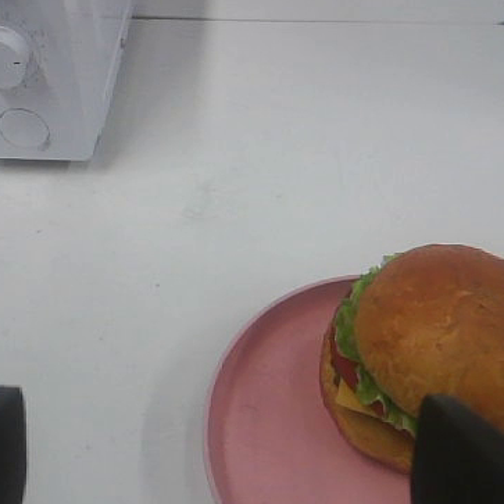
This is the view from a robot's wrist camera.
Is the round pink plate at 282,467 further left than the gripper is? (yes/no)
No
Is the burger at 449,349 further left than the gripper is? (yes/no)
No
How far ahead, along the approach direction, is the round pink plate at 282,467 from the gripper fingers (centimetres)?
20 centimetres
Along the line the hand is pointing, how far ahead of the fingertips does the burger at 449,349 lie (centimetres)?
17 centimetres
